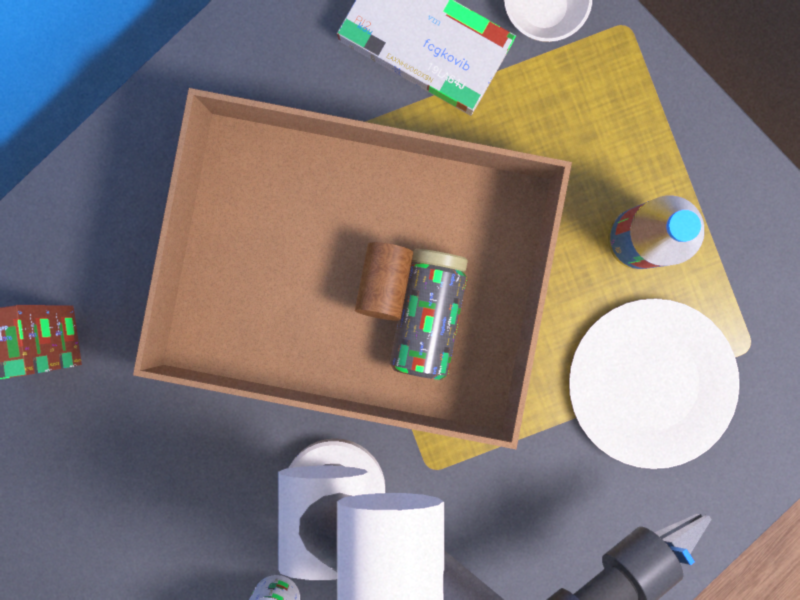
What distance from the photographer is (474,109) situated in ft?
4.181

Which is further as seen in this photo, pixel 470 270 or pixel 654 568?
pixel 470 270

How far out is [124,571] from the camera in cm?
128.8

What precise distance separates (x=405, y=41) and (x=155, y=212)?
34.0 cm

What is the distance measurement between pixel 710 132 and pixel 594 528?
18.39 inches

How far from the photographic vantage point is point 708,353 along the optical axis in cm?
127.7

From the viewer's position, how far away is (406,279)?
4.017ft

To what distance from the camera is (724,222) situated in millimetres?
1290

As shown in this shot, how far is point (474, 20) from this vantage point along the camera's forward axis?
1.252 metres

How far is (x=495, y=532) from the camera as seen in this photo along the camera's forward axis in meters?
1.288

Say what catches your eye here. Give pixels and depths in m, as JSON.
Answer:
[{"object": "box", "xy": [37, 339], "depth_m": 1.146}, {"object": "plate", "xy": [654, 383], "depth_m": 1.284}]

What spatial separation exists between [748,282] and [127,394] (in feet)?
2.343

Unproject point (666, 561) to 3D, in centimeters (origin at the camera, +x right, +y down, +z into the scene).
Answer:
(25.0, 24.5, 106.8)

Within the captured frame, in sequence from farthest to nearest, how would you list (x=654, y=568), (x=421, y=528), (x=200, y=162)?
(x=200, y=162) → (x=654, y=568) → (x=421, y=528)

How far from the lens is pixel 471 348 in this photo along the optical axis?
4.216ft

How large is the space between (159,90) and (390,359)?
40.3 cm

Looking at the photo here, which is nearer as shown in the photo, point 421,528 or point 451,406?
point 421,528

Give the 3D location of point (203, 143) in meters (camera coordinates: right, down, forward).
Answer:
(-0.219, -0.174, 1.268)
